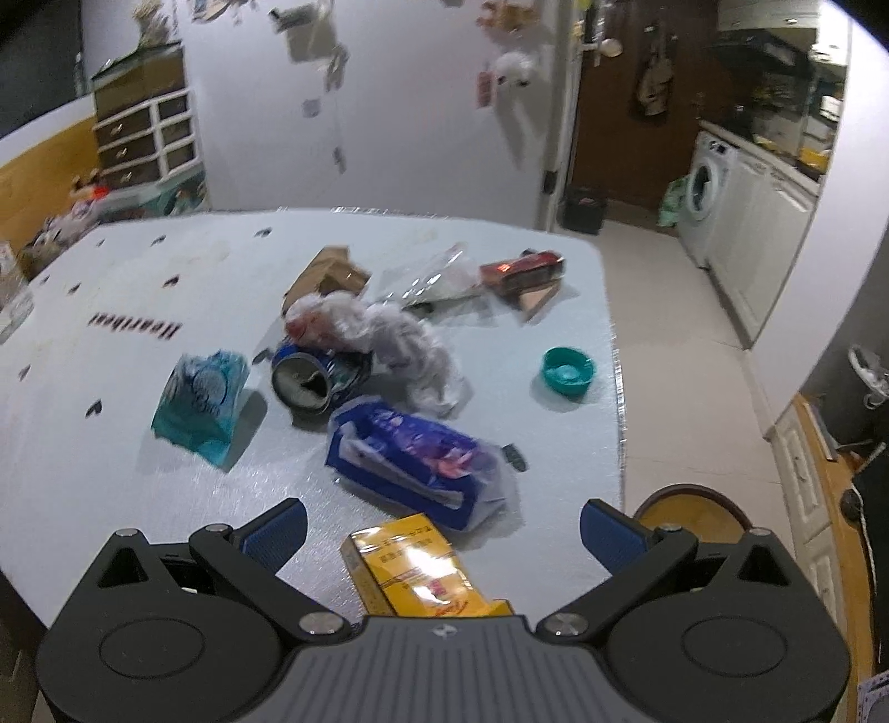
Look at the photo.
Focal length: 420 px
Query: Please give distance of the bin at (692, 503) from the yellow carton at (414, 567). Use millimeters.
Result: 558 mm
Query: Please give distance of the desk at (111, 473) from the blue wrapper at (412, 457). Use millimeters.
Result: 290 mm
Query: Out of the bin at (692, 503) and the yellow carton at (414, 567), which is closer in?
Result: the yellow carton
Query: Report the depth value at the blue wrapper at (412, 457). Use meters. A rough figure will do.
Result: 0.27 m
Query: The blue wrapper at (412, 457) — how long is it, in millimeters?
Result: 143 mm
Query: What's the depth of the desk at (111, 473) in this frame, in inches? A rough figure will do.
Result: 11 in
